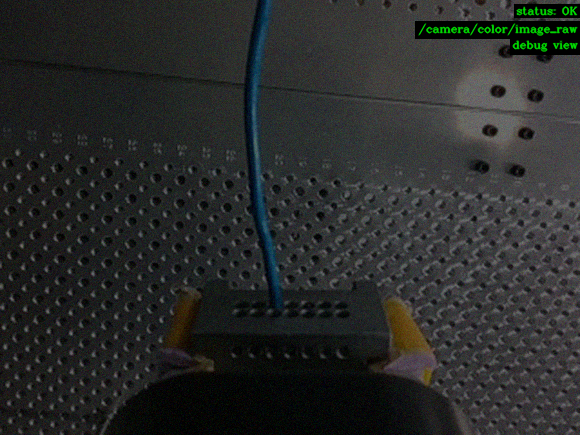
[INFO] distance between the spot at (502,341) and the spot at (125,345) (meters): 0.346
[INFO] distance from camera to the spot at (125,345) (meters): 0.496
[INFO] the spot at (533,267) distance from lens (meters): 0.482
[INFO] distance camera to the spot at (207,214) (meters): 0.461
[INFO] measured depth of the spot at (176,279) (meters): 0.478
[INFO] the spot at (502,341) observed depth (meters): 0.502
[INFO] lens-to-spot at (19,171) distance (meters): 0.448
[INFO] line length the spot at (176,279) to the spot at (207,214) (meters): 0.067
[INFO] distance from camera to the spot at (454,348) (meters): 0.503
